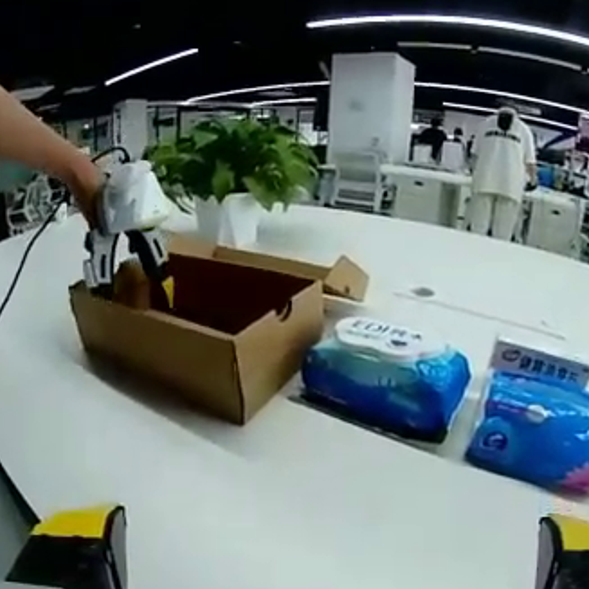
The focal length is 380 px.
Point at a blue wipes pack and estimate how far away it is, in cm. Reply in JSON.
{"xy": [395, 379], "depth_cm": 32.8}
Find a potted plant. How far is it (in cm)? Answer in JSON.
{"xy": [235, 168], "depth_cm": 69.5}
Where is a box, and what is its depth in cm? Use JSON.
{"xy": [260, 299], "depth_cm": 45.5}
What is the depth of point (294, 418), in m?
0.351
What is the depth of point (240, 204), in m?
0.772
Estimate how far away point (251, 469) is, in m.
0.293
